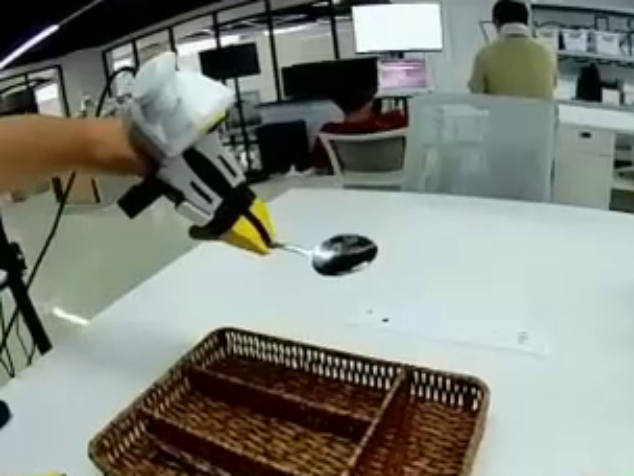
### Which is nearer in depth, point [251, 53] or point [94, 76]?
Looks like point [251, 53].

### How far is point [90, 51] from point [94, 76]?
roughly 0.45 m

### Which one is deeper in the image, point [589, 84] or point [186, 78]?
I think point [589, 84].

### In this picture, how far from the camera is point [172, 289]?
Close to 0.83 m.

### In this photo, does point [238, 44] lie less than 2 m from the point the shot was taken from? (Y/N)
N.

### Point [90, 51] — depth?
Roughly 5.96 m.

